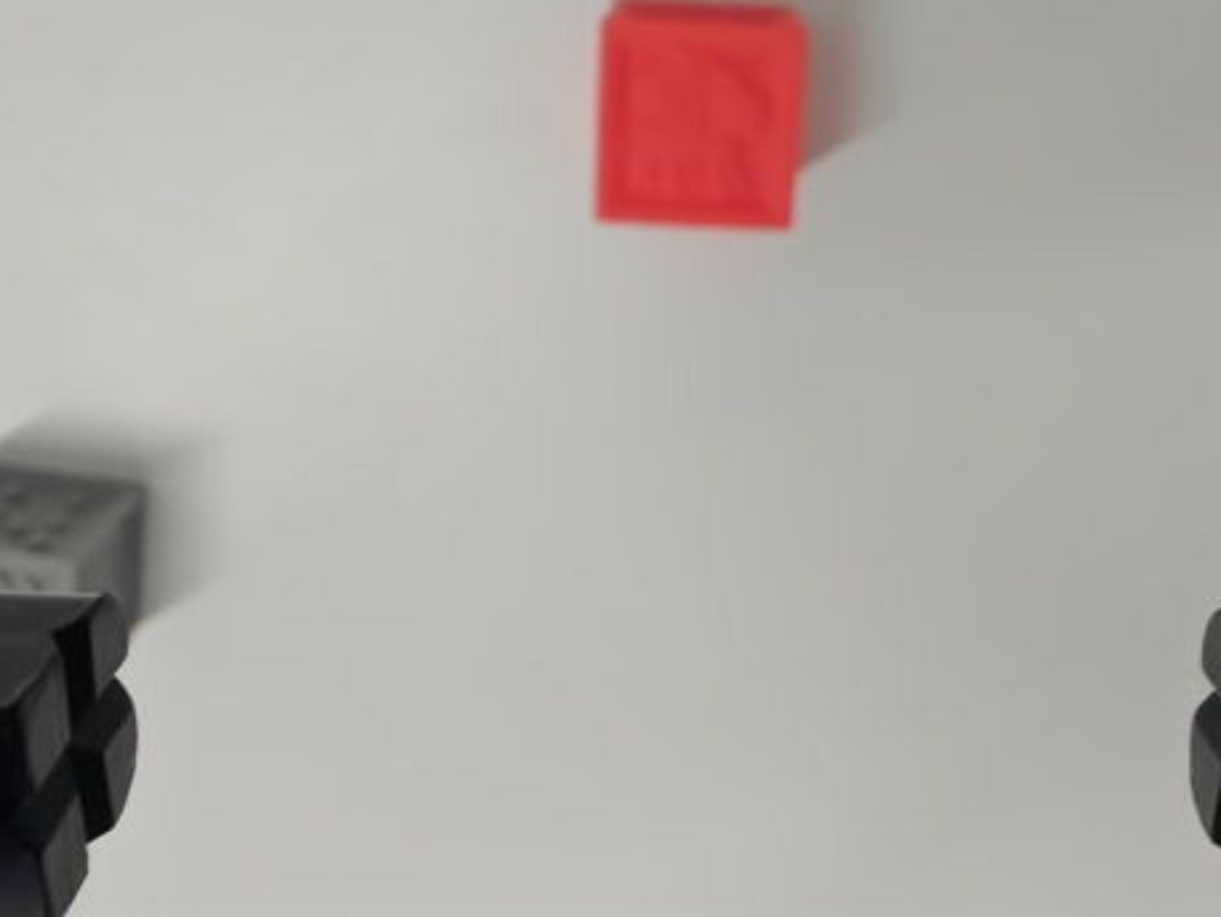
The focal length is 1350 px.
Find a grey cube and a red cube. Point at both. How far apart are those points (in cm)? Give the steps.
Grey cube: at (14, 529), depth: about 41.0 cm
Red cube: at (702, 89), depth: about 35.5 cm
Offset across the image: about 24.2 cm
Depth offset = 41.0 - 35.5 = 5.5 cm
Straight-line distance = sqrt(offset across the image^2 + depth offset^2) = sqrt(24.2^2 + 5.5^2) = 24.8 cm
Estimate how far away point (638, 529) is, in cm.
44.7
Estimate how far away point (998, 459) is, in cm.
43.8
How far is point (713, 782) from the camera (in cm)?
47.5
